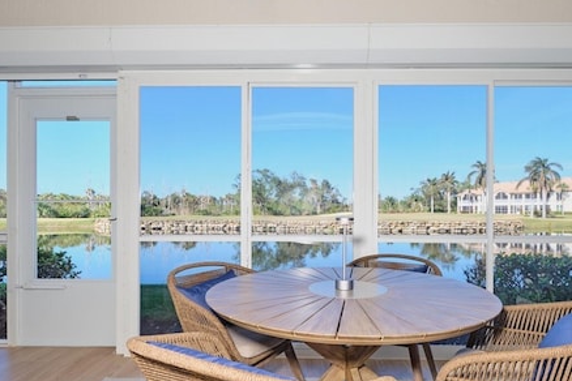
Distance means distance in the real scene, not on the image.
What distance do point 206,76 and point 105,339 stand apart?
2459 millimetres

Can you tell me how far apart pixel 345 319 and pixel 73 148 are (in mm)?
3143

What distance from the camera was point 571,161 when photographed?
9.99ft

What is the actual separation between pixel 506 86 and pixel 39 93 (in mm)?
4017

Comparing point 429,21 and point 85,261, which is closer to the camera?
point 429,21

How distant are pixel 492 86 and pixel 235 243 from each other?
250cm

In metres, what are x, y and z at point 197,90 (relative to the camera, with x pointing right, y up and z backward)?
(-0.73, 0.84, -3.31)

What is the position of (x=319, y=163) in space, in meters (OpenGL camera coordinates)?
(0.29, 0.22, -3.20)

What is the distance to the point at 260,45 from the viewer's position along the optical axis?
3013 millimetres

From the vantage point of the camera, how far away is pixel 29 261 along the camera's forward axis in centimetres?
352

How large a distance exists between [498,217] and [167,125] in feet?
9.49

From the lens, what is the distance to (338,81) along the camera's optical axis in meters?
3.13

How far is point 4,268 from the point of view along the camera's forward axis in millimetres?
3584

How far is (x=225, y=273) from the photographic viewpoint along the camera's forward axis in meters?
2.49

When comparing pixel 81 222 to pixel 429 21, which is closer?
pixel 429 21

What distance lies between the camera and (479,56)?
290 centimetres

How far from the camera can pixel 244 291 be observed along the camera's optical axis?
5.97ft

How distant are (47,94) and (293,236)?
2.51 m

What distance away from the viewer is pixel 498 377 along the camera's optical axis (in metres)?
1.23

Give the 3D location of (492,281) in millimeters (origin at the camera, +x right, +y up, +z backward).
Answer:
(1717, -753, -2977)
